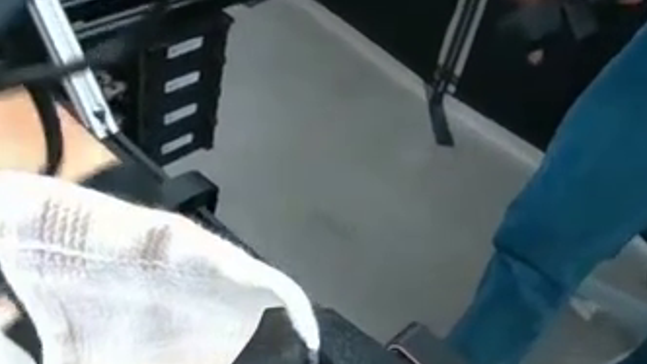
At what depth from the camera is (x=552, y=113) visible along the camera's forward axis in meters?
1.971

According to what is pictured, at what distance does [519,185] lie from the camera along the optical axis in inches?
76.24

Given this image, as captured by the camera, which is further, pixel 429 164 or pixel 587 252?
pixel 429 164

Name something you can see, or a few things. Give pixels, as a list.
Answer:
- towel [227, 335]

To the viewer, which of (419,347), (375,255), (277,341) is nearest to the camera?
(277,341)

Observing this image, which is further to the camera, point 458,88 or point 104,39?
point 458,88

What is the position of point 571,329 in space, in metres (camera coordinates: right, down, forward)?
(0.609, 0.370, 1.612)

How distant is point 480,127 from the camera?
2.119 meters

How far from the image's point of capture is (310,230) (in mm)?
1618

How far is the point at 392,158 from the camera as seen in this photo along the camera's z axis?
1.907 m

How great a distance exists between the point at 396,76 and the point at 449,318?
1001 mm

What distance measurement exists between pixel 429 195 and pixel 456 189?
3.82 inches

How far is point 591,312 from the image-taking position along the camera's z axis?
1670mm

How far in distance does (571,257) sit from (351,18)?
1.635 meters

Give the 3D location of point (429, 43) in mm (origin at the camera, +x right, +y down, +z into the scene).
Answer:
(338, -447, 2170)

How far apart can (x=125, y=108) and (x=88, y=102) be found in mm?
163

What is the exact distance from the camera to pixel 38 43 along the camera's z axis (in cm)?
50.1

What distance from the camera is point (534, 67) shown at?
1.946m
